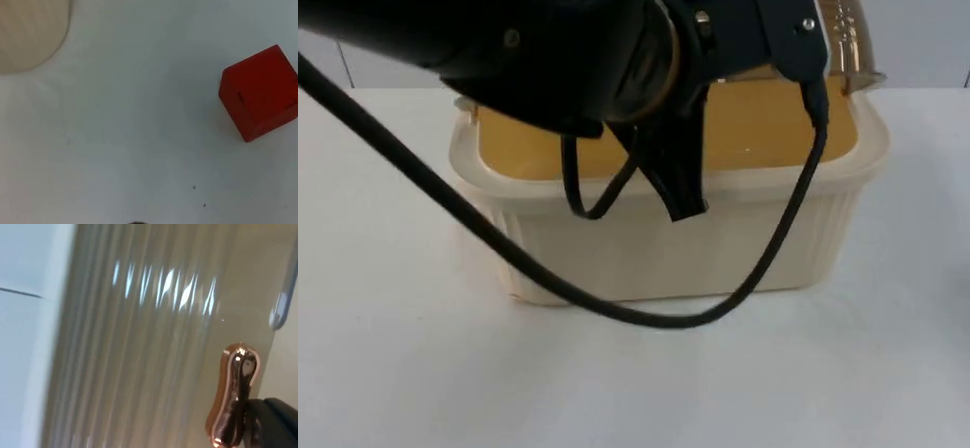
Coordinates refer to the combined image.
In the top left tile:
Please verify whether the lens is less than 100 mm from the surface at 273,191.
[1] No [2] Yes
1
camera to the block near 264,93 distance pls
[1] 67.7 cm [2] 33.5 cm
2
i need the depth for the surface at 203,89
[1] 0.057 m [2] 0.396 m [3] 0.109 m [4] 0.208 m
2
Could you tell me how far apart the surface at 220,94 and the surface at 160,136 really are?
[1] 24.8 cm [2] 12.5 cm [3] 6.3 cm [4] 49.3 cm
3
